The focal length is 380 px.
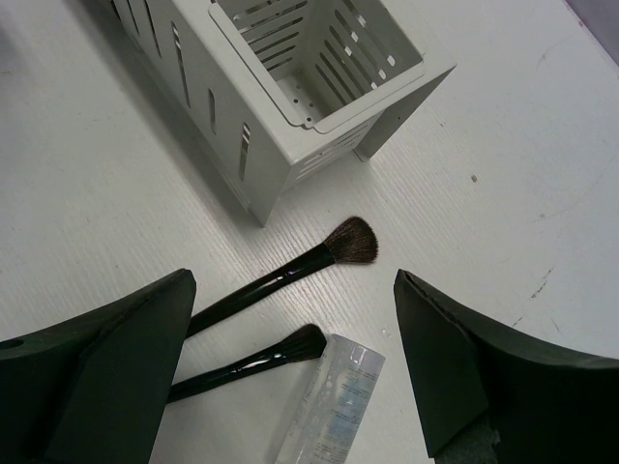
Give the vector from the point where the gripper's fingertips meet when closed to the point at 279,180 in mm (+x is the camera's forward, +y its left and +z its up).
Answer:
(40, 9, 45)

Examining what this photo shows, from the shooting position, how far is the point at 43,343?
3.03 inches

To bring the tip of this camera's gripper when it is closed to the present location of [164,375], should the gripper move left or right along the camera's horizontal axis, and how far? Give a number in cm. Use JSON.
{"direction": "left", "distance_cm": 4.0}

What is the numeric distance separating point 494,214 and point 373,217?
0.370ft

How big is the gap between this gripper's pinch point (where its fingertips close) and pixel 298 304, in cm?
13.7

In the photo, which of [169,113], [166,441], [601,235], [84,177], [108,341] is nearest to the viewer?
[108,341]

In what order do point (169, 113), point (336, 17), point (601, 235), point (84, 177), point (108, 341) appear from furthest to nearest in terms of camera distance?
point (601, 235), point (169, 113), point (84, 177), point (336, 17), point (108, 341)

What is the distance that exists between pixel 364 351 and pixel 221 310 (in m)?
0.100

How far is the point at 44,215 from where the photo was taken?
10.19 inches

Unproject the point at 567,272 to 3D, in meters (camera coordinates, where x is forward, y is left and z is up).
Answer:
(0.335, -0.230, -0.031)

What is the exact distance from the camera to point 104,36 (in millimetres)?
291

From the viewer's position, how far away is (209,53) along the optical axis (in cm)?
16.7

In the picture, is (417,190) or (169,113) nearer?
(169,113)

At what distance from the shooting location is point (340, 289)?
0.291m

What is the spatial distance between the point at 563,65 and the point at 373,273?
0.983 feet

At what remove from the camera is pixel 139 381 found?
10.4cm

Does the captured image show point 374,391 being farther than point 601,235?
No

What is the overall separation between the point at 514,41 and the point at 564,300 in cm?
25.4

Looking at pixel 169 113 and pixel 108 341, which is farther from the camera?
pixel 169 113

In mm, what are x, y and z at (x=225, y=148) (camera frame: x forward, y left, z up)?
(242, 54, 57)

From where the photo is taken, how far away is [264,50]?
0.238 m

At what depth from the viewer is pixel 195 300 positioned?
0.881 ft

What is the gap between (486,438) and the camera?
0.075 meters

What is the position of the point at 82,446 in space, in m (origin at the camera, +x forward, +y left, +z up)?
(0.079, 0.048, -0.044)

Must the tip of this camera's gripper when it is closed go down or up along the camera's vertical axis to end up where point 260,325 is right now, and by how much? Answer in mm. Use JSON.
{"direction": "down", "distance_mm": 47}

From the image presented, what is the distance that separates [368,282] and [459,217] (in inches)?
3.99

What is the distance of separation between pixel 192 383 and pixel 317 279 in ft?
0.370
